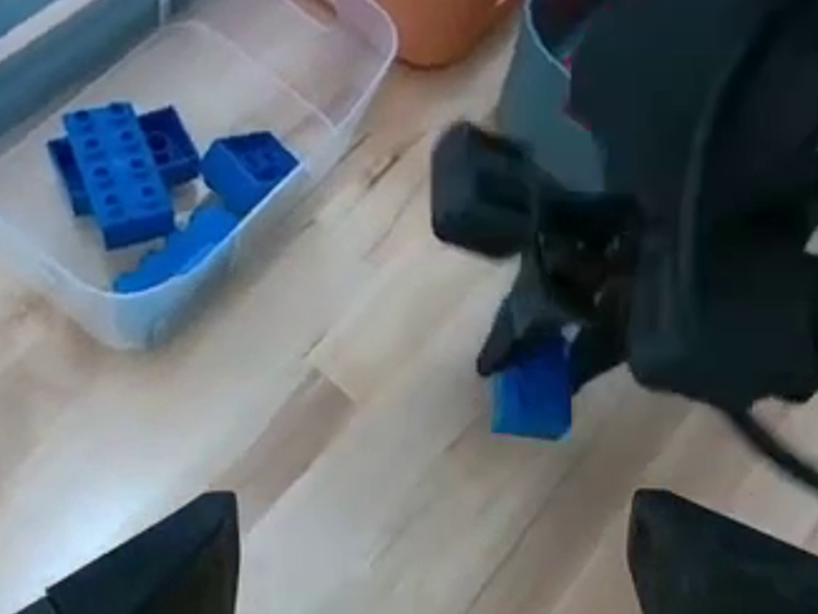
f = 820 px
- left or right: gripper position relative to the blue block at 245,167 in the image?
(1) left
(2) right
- (2) right
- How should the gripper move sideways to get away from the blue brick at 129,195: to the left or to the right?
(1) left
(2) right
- (2) right
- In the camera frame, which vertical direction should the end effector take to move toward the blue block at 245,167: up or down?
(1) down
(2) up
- (2) up
